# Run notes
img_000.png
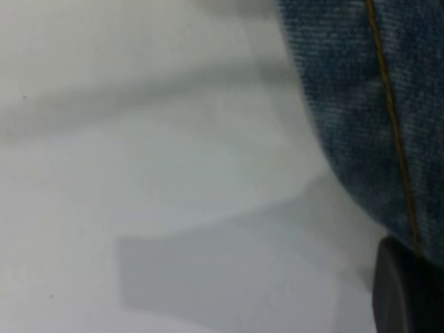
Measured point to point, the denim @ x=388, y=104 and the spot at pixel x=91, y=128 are 67 millimeters apart.
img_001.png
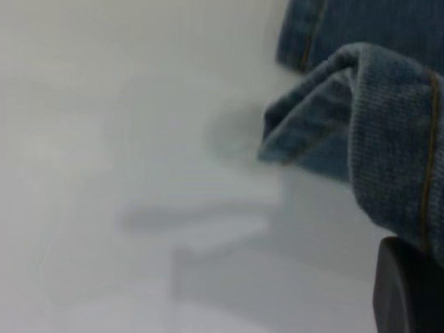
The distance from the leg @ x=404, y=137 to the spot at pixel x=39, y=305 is 187 millimeters.
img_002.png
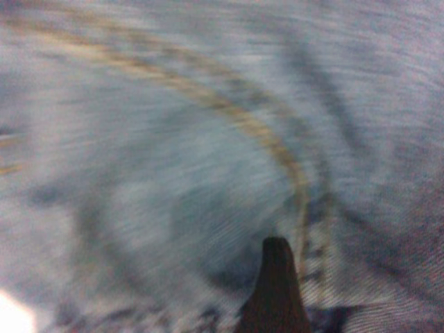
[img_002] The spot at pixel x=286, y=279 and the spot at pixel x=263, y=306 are 12 millimeters apart.
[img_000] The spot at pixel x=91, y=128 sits 122 millimeters from the camera.
